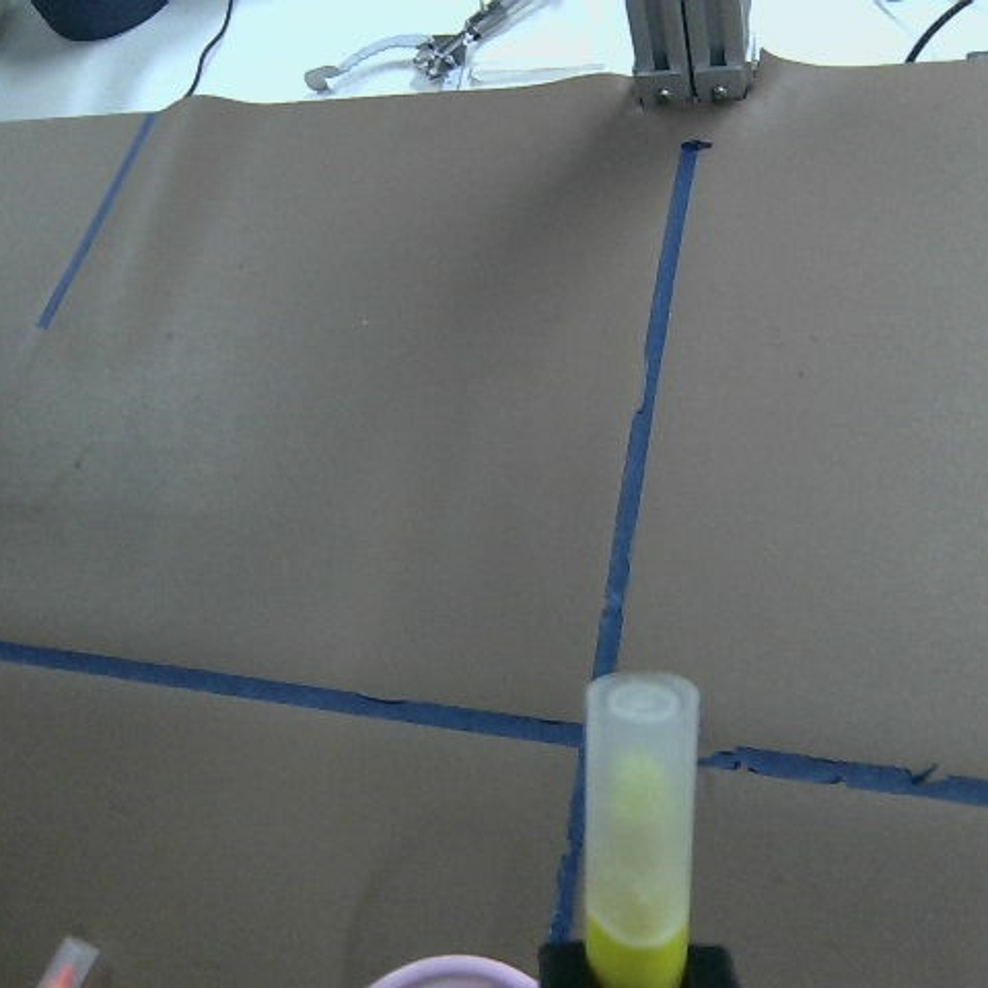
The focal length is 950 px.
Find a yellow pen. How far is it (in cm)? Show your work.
Pixel: (643, 715)
Endpoints: (585, 828), (692, 833)
Span in the image = √((692 - 585)² + (833 - 828)²) = 107 px
True span ≈ 1.6 cm
Distance = focal length × true span / span in the image = 950 × 1.6 / 107 = 14.2 cm
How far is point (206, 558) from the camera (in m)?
0.490
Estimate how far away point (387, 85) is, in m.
0.798
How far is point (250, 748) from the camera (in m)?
0.434
